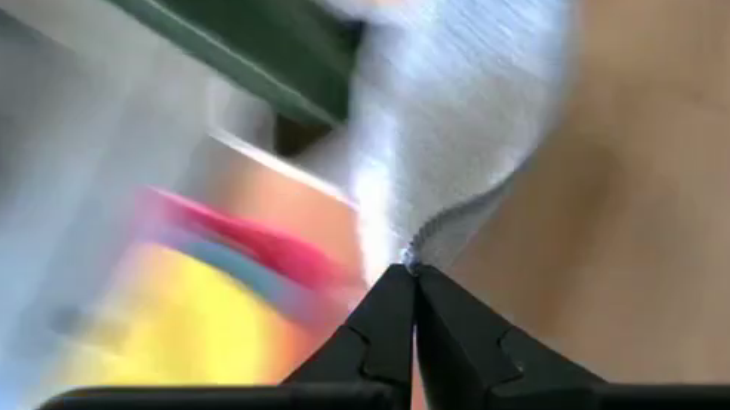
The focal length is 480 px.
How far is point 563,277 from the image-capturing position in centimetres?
35.3

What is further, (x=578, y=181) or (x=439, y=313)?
(x=578, y=181)

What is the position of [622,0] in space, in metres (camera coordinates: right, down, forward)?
(0.214, -0.169, 0.390)

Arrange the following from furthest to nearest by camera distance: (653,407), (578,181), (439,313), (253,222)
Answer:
(253,222), (578,181), (439,313), (653,407)

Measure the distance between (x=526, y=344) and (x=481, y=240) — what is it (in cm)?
32.7

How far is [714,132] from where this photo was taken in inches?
13.17

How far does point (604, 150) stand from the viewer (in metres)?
0.36

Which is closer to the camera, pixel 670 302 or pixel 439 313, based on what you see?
pixel 439 313

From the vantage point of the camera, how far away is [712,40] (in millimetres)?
352

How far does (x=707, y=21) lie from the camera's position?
35.7 centimetres

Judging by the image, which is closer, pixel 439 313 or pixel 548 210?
pixel 439 313

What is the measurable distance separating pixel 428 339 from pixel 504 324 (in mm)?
17

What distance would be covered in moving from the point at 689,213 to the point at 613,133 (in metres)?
0.08

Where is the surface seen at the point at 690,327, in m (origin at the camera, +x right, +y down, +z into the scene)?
(0.216, 0.081, 0.310)

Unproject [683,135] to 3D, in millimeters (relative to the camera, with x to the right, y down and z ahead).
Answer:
(233, -51, 343)

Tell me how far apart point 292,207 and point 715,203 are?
1.142ft

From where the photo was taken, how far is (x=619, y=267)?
1.110 feet

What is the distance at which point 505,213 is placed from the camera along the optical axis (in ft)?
1.26

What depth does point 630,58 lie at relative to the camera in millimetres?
375

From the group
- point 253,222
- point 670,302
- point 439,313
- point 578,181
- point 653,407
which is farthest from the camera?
point 253,222

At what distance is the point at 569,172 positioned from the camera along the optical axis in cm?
37.1

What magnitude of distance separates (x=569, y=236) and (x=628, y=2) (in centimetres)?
20.3

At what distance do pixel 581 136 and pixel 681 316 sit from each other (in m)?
0.15
